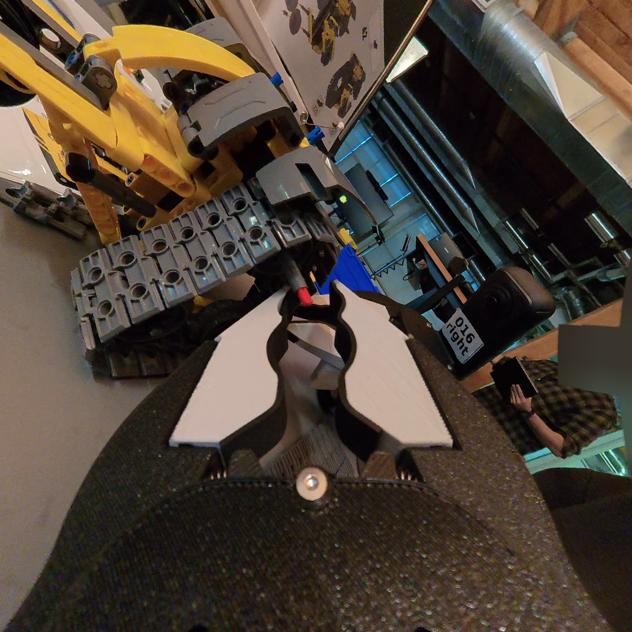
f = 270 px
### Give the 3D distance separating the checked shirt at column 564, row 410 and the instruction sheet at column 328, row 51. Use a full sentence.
The segment joining the checked shirt at column 564, row 410 and the instruction sheet at column 328, row 51 has a length of 195.3 cm.

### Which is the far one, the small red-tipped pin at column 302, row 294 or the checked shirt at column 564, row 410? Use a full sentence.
Of the two, the small red-tipped pin at column 302, row 294 and the checked shirt at column 564, row 410, the farther is the checked shirt.

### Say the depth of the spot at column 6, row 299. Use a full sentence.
Relative to the camera, the spot at column 6, row 299 sits at a depth of 9.9 cm.

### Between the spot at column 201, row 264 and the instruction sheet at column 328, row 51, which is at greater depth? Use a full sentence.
Looking at the spot at column 201, row 264 and the instruction sheet at column 328, row 51, the one further back is the instruction sheet at column 328, row 51.

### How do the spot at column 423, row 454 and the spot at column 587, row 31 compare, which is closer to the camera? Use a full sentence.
Comparing how far the spot at column 423, row 454 and the spot at column 587, row 31 are from the camera, the nearer is the spot at column 423, row 454.

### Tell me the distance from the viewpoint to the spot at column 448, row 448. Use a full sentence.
The spot at column 448, row 448 has a depth from the camera of 6.3 cm.

